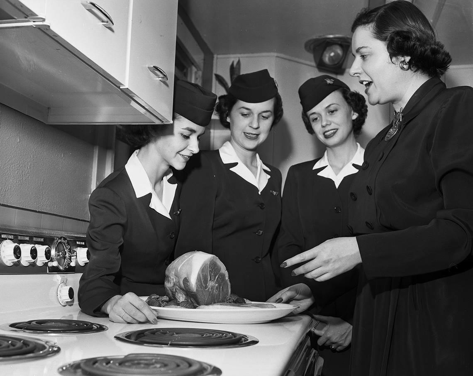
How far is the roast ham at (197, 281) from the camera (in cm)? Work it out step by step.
Opposite edges: (164, 282), (230, 282)
True size ~ 18.4 cm
Apparent size = 230 - 164 = 66 px
Focal length ~ 490 px
Depth = focal length * true size / apparent size = 490 * 18.4 / 66 = 136.6 cm
